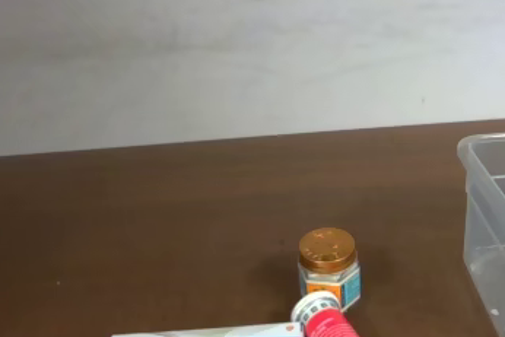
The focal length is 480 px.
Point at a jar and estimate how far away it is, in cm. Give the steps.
Location: (329, 266)
Edges: (298, 268), (359, 268)
Apparent span = 359 - 298 = 61 px
True span ≈ 4.2 cm
Depth = focal length * true span / apparent span = 480 * 4.2 / 61 = 33.0 cm
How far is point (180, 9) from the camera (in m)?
0.544
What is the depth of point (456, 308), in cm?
33.7
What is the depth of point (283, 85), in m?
0.595
